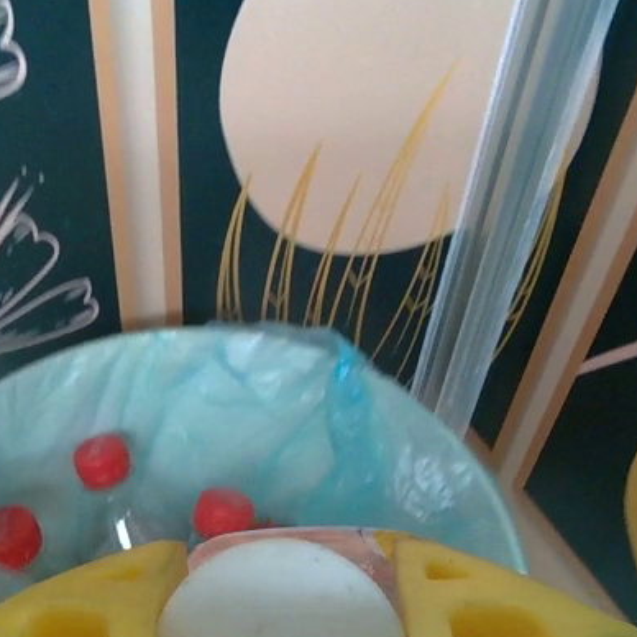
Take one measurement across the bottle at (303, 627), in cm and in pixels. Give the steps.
Actual size ≈ 2.7 cm
Edges: (160, 627), (401, 627)
Apparent size = 401 - 160 = 241 px
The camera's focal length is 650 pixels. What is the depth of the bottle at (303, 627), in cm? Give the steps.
Distance = focal length × actual size / apparent size = 650 × 2.7 / 241 = 7.3 cm
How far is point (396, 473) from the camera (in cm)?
32.4
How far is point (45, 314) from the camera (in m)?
0.418
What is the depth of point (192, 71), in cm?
35.4
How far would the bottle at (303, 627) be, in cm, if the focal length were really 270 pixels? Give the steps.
Distance = focal length × actual size / apparent size = 270 × 2.7 / 241 = 3.0 cm
